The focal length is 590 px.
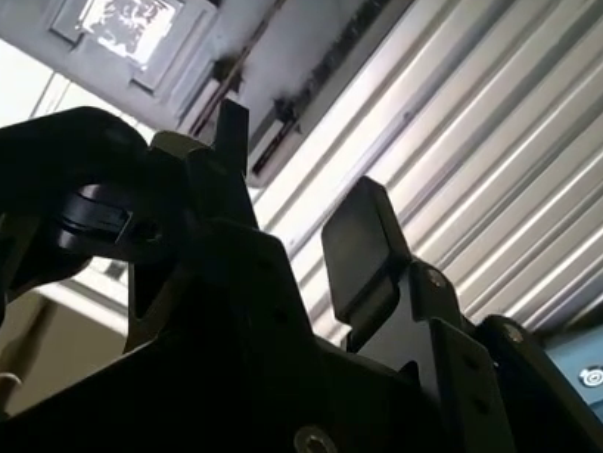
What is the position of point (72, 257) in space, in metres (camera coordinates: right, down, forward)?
(-0.038, 0.005, 0.095)

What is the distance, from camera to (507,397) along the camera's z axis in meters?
0.10

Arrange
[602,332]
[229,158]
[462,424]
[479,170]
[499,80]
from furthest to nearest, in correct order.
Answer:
[602,332], [479,170], [499,80], [229,158], [462,424]

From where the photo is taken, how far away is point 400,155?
318mm

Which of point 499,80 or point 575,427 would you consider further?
point 499,80

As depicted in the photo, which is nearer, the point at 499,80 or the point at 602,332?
the point at 499,80

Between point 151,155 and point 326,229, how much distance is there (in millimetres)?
67

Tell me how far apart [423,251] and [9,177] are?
0.29 metres

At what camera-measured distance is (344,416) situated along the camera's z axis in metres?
0.07

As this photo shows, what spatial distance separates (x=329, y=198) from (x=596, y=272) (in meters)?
0.17

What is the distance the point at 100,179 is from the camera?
92 millimetres

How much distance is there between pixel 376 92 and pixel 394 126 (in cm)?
2.2

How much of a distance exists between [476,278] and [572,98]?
4.70 inches

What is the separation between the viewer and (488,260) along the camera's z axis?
1.176 feet

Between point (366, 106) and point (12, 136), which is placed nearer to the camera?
point (12, 136)

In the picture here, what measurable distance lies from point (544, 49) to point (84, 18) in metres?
0.22

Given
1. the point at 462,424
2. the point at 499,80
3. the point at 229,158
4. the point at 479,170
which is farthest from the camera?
the point at 479,170

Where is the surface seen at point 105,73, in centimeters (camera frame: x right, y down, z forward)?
(-9.6, -7.5, 27.5)

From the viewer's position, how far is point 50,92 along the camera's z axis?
289 millimetres

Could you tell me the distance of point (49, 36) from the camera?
0.848 ft

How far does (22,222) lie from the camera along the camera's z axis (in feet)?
0.27

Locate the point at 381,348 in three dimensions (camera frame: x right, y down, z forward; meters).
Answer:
(0.015, 0.023, 0.115)

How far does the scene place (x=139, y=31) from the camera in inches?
10.14
